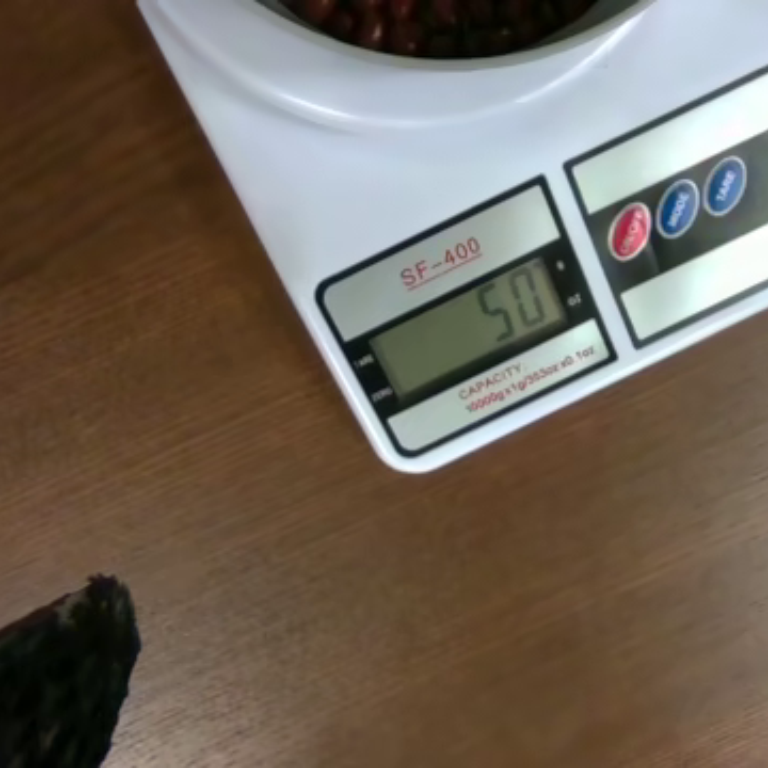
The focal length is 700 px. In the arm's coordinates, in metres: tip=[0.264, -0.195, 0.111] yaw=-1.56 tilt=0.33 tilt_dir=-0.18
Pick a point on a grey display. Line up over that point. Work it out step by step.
Grey display: at (506, 310)
Going straight down, the gripper lands at: (445, 456)
Gap right in the picture ≈ 0.016 m
Gap up in the picture ≈ 0.041 m
Picture right, in the arm's axes = (cos(yaw), sin(yaw)) = (cos(-1.56), sin(-1.56)) = (0.011, -1.000)
Picture up, in the arm's axes = (-sin(yaw), cos(yaw)) = (1.000, 0.011)
Move = gap right × picture right + gap up × picture up = 0.016 × (0.011, -1.000) + 0.041 × (1.000, 0.011) = (0.041, -0.016) m
New position = tip + move = (0.264, -0.195) + (0.041, -0.016) = (0.305, -0.211) m
Distance to move = √(0.041² + (-0.016)²) = 0.044 m
Already lined up (within 0.02 m)? 0.044 ≥ 0.02, so no
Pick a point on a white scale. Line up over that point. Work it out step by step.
White scale: at (536, 216)
Going straight down, the gripper lands at: (445, 456)
Gap right in the picture ≈ 0.023 m
Gap up in the picture ≈ 0.066 m
Picture right, in the arm's axes = (cos(yaw), sin(yaw)) = (cos(-1.56), sin(-1.56)) = (0.011, -1.000)
Picture up, in the arm's axes = (-sin(yaw), cos(yaw)) = (1.000, 0.011)
Move = gap right × picture right + gap up × picture up = 0.023 × (0.011, -1.000) + 0.066 × (1.000, 0.011) = (0.066, -0.022) m
New position = tip + move = (0.264, -0.195) + (0.066, -0.022) = (0.330, -0.217) m
Distance to move = √(0.066² + (-0.022)²) = 0.070 m
Already lined up (within 0.02 m)? 0.070 ≥ 0.02, so no
